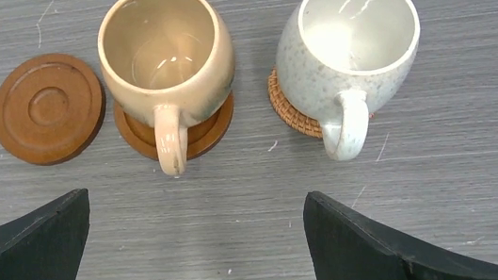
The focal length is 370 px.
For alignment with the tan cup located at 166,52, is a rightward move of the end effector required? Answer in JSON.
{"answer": false}

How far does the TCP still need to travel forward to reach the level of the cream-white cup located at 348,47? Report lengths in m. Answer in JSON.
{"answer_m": 0.180}

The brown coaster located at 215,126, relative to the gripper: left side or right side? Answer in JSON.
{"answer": "right"}

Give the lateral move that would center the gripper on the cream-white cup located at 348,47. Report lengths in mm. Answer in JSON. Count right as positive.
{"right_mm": 125}

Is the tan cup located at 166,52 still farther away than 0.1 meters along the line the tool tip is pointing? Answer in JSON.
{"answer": true}

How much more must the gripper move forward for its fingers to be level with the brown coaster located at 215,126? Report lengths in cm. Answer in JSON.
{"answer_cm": 14.3}

